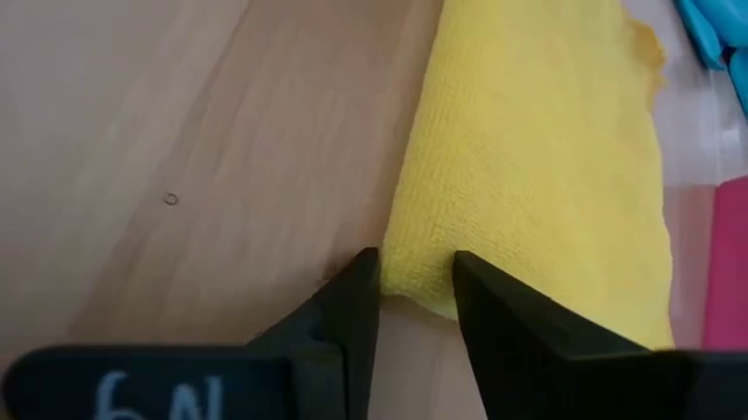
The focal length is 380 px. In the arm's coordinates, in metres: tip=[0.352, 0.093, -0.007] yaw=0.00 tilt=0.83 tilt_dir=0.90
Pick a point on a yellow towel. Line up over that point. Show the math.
Yellow towel: at (531, 186)
Spot straight below the gripper: (415, 273)
Gap right in the image ~ 0.047 m
Gap up in the image ~ 0.033 m
Image right, in the arm's axes = (cos(yaw), sin(yaw)) = (cos(0.00), sin(0.00)) = (1.000, 0.000)
Image up, in the arm's axes = (-sin(yaw), cos(yaw)) = (0.000, 1.000)
Move = gap right * image right + gap up * image up = 0.047 * (1.000, 0.000) + 0.033 * (0.000, 1.000) = (0.047, 0.033) m
Target = tip + move = (0.352, 0.093) + (0.047, 0.033) = (0.399, 0.126) m
Length of the move = sqrt(0.047**2 + 0.033**2) = 0.057 m
Lined up before the move (within 0.02 m)? 0.057 >= 0.02, so no
